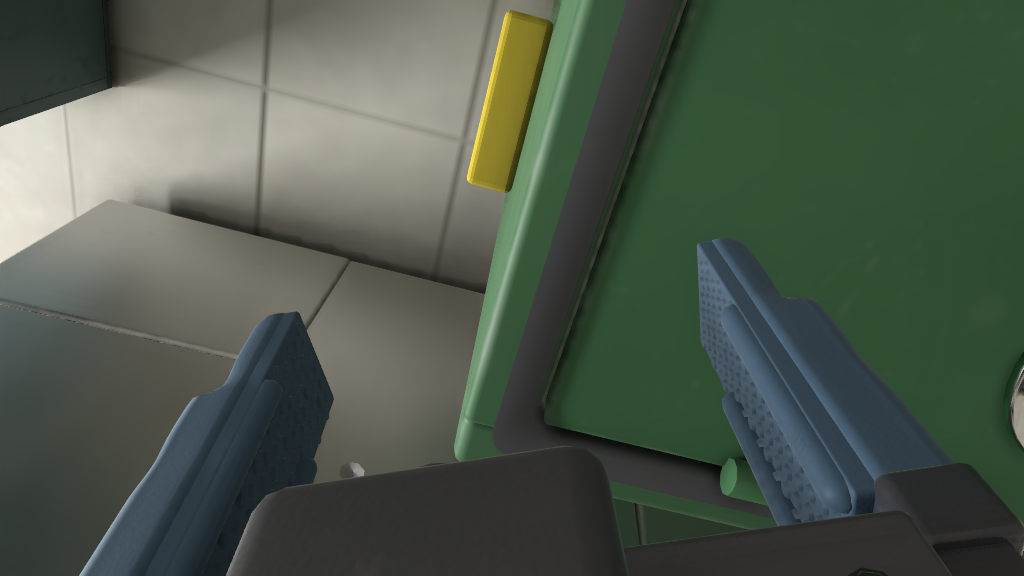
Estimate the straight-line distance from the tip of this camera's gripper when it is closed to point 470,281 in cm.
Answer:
55.9

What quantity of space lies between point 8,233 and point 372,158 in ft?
1.435

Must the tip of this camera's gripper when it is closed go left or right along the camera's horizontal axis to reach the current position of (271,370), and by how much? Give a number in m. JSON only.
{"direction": "left", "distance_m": 0.049}

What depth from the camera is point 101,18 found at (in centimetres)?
59.2

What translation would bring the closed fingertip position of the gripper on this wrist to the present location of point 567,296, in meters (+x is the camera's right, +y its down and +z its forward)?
(0.022, -0.006, 0.075)

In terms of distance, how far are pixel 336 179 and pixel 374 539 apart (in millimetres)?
653

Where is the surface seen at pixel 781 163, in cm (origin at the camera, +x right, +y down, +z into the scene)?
(8.7, -4.0, 20.7)

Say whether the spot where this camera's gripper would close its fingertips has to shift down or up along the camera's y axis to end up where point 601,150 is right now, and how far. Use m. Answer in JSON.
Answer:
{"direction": "up", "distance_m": 0.053}

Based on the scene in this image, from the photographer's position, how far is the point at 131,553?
0.095m

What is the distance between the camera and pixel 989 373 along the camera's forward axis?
0.790ft

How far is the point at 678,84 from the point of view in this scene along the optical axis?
0.198 meters

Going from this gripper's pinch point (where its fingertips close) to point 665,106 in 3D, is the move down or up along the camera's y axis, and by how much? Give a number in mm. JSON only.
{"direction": "up", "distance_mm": 66}

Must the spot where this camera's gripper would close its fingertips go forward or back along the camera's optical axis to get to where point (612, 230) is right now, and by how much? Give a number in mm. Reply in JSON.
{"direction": "forward", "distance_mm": 65}

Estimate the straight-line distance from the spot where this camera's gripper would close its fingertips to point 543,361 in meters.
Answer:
0.093

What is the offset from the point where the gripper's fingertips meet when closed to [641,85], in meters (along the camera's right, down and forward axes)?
(0.041, -0.071, 0.038)

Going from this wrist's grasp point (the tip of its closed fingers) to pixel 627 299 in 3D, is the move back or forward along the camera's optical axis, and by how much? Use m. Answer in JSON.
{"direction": "forward", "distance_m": 0.077}

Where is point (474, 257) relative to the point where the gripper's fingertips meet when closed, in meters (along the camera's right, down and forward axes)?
(-0.039, -0.042, 0.542)

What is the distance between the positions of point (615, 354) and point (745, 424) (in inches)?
4.75

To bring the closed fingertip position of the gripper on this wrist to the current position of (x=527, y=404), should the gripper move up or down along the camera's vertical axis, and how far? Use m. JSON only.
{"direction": "down", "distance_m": 0.038}

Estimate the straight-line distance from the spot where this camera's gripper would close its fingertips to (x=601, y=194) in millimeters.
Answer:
76
